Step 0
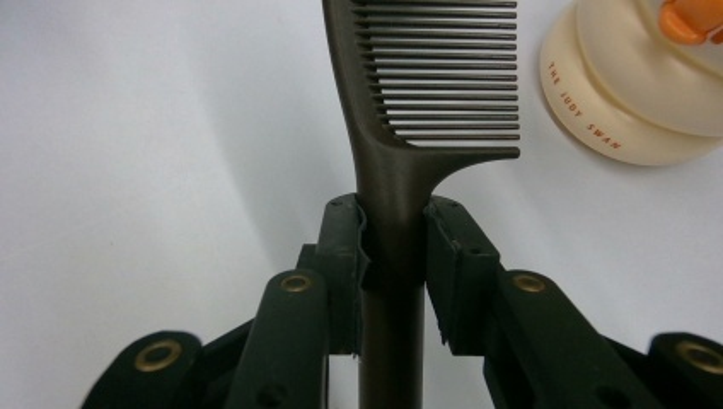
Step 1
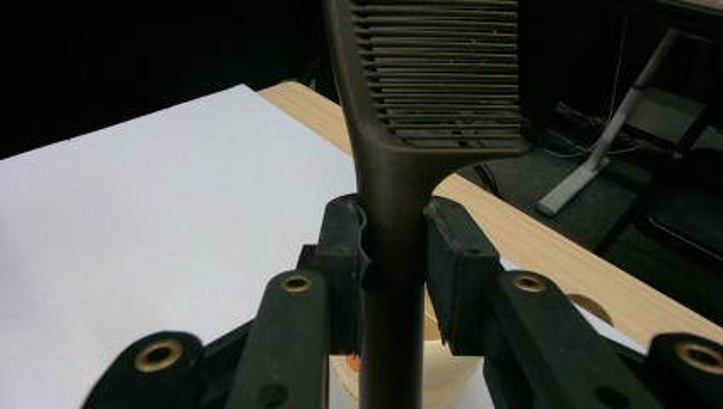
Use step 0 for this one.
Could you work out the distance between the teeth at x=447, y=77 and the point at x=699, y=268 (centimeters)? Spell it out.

nineteen centimetres

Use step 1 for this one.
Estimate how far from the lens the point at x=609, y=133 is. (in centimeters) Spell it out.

one hundred thirty-seven centimetres

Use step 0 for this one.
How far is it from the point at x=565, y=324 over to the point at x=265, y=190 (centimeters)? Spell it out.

fifteen centimetres

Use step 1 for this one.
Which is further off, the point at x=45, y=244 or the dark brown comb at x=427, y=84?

the point at x=45, y=244

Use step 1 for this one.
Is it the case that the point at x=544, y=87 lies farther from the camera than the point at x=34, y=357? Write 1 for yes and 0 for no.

1

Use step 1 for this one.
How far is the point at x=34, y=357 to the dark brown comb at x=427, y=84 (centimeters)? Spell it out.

thirty-four centimetres

